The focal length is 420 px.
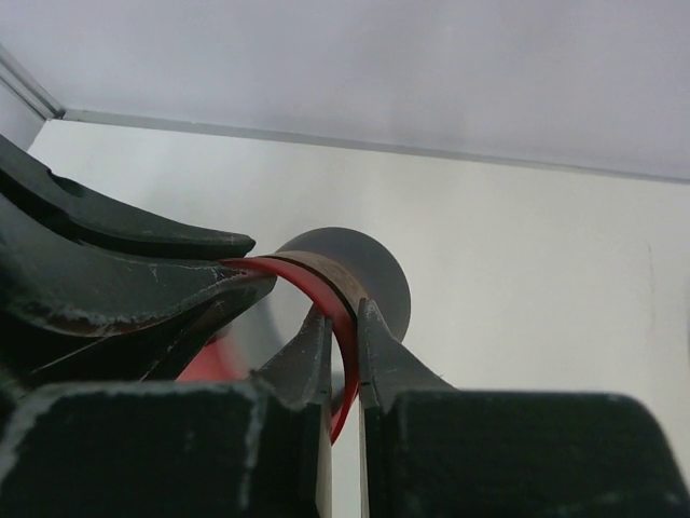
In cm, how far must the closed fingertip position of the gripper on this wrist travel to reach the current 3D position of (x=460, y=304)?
34.2

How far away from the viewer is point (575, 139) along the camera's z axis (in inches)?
19.38

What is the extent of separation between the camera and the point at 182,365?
13.0 centimetres

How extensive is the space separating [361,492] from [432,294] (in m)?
0.414

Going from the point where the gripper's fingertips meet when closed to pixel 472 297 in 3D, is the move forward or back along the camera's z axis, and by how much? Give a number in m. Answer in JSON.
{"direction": "forward", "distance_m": 0.319}

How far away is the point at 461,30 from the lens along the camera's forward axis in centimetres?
40.4

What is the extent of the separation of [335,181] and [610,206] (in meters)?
0.335

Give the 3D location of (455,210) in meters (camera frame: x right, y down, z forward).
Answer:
(0.129, -0.063, 0.516)

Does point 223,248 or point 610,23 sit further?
point 610,23

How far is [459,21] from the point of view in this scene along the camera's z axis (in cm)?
39.6

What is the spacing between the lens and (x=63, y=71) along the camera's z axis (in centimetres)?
60.7

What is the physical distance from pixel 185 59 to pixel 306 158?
0.192 metres

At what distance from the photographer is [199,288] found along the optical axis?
0.367 feet

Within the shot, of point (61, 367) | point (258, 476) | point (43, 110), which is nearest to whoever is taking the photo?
point (258, 476)

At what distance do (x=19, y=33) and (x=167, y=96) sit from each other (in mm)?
196

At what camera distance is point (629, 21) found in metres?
0.360

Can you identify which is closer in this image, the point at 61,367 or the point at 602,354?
the point at 61,367

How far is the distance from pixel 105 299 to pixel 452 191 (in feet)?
1.614

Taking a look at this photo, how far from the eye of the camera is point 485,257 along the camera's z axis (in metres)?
0.486

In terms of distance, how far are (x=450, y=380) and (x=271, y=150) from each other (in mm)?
384

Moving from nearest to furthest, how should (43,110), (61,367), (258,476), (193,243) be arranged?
(258,476) → (61,367) → (193,243) → (43,110)

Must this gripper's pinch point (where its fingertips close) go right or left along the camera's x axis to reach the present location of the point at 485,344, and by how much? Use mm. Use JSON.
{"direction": "right", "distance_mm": 145}

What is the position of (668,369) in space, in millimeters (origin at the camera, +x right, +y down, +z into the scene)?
(317, 107, 414)

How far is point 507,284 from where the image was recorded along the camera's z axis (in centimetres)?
47.0

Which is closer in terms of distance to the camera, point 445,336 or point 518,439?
point 518,439

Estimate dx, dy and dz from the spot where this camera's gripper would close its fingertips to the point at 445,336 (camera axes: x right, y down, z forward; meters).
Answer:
(0.104, 0.063, 0.305)

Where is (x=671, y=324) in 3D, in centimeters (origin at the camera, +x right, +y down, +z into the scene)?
(33.2, 6.4, 43.1)
